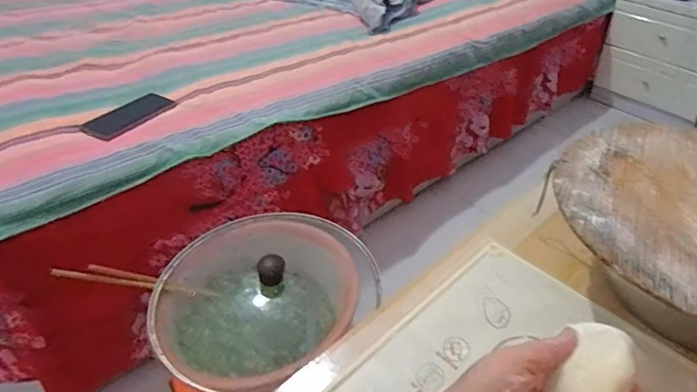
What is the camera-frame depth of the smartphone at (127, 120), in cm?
95.9
